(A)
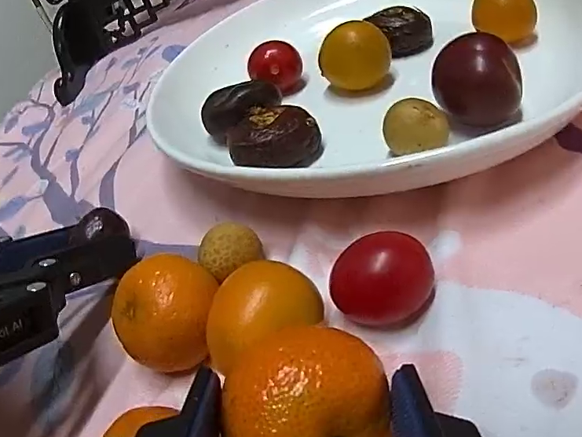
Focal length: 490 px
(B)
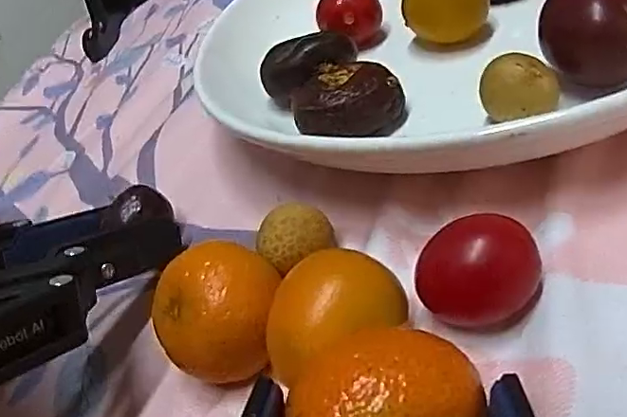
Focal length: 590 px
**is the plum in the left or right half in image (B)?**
right

